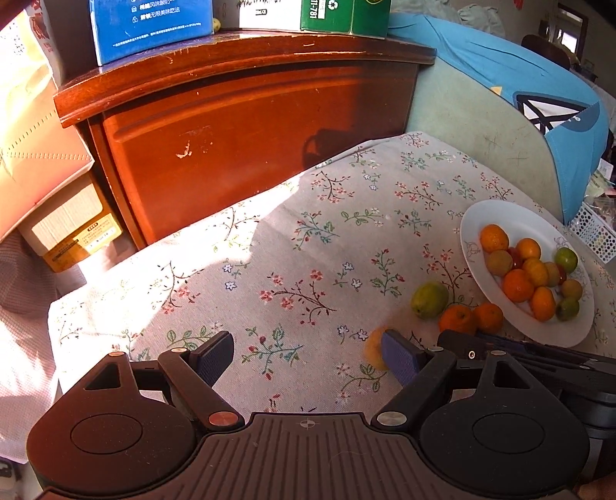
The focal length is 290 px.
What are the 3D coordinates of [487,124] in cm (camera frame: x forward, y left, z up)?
(33.7, -27.2, 21.5)

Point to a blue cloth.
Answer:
(531,92)

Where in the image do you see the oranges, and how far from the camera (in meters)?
(457, 319), 0.194 meters

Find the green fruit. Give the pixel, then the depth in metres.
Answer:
(429, 300), 0.207 metres

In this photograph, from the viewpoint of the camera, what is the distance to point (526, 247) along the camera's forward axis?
23.8 cm

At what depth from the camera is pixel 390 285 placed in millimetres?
238

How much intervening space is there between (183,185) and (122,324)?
0.454 feet

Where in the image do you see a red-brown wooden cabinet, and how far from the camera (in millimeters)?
[246,127], 253 millimeters

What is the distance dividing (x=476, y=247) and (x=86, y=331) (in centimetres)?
37.2

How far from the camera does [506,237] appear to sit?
0.24 m

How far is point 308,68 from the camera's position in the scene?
0.24 m

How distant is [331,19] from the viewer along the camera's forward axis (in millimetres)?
200

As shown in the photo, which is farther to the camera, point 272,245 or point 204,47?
point 272,245

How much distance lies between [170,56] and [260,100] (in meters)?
0.11

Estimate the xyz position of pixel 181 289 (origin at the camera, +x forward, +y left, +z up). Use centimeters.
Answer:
(22.3, 10.6, -2.0)

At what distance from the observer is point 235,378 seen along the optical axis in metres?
0.18

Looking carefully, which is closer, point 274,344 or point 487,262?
point 274,344

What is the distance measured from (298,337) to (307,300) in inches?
1.28

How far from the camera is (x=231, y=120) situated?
23.8 centimetres

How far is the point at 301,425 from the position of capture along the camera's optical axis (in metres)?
0.06

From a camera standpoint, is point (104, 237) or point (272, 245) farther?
point (104, 237)
